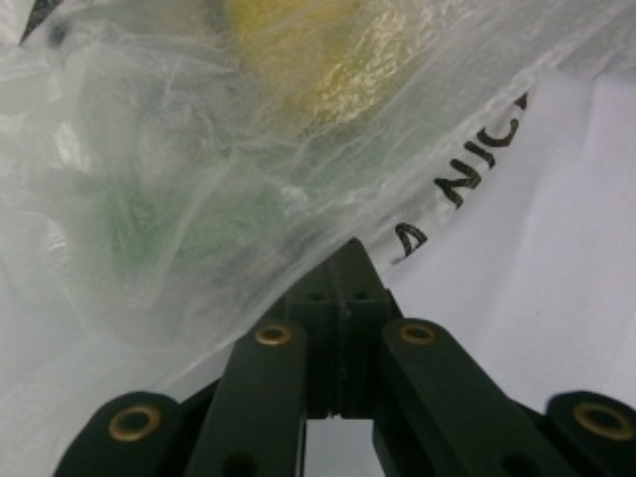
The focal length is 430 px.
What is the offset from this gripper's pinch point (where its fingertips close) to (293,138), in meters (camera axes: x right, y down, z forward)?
(-0.007, -0.042, 0.035)

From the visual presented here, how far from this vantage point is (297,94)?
0.160m

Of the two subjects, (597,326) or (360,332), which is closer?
(360,332)

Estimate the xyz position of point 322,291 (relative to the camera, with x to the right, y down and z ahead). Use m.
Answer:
(0.001, 0.010, 0.084)

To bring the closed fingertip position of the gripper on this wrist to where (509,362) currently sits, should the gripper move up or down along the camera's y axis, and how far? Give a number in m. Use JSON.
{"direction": "down", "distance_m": 0.028}

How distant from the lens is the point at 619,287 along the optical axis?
0.475 ft

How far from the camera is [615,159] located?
6.60 inches

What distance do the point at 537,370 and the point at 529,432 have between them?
0.084 m

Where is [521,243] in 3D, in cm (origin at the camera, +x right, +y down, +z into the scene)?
(6.5, 0.2, 14.6)

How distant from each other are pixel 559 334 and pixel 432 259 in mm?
45

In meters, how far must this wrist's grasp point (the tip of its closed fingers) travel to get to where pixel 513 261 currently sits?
0.069

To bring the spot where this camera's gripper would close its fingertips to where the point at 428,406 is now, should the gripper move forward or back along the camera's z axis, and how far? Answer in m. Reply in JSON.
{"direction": "back", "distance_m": 0.056}

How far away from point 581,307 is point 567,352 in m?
0.017

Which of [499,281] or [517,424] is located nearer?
[517,424]

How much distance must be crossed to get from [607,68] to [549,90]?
3.1cm

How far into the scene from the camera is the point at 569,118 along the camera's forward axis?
17.3cm

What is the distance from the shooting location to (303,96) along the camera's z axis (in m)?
0.160

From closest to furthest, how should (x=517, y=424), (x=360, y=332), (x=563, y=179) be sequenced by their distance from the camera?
(x=517, y=424), (x=360, y=332), (x=563, y=179)

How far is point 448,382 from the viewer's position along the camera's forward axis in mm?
63

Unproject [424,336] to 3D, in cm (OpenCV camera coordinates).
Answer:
(1.8, 1.7, 7.6)

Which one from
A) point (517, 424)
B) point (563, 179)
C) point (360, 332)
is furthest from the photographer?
point (563, 179)

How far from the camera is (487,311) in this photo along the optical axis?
133 millimetres

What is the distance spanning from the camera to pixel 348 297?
3.13 inches

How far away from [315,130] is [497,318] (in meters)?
0.084

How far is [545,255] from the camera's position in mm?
146

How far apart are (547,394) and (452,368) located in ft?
0.252
